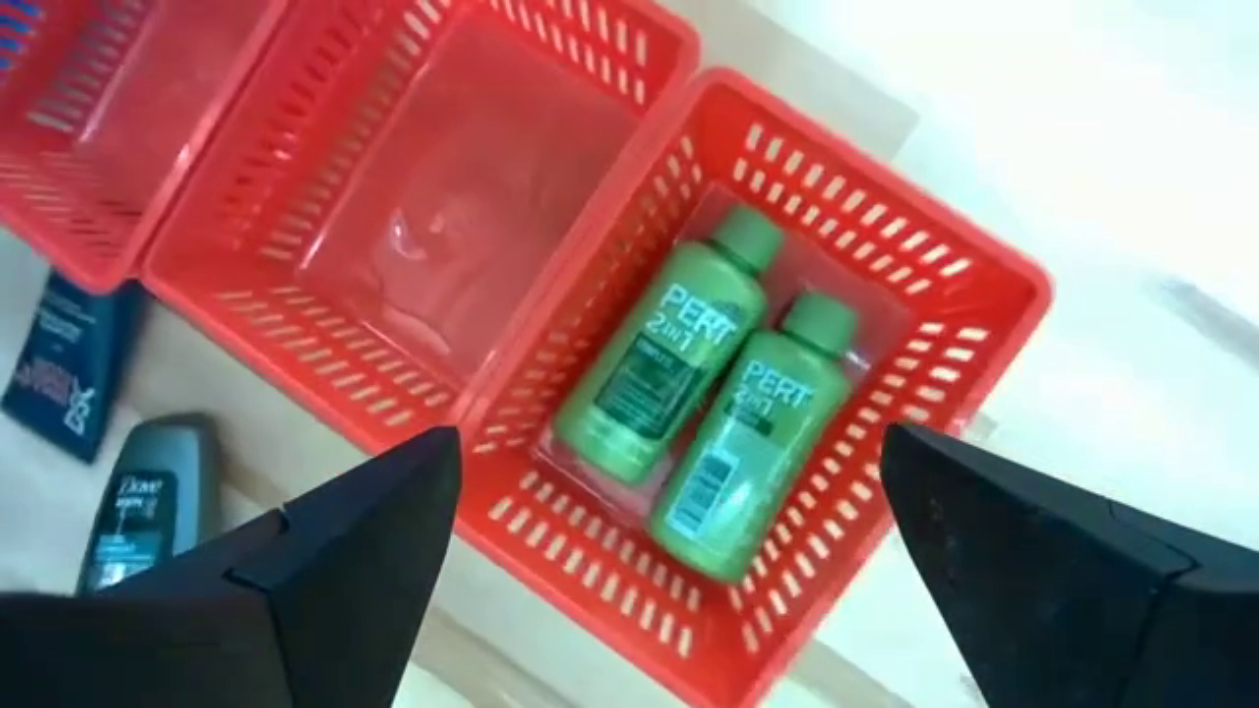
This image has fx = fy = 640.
**Question:** Toward the red basket at column 711, row 636, how far does the green Pert bottle at column 626, row 410 need to go in each camera direction: left/right, up/down, forward/back?
**Answer:** right by 2.7 centimetres, down by 7.3 centimetres, back by 0.3 centimetres

**Question:** With the blue tube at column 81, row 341 as the fixed target, is the red basket at column 711, row 636 moved down or up in the image?
**Answer:** up

**Question:** Is the green Pert bottle wider than 1.5 centimetres in width? Write 1 for yes and 0 for no.
**Answer:** 1

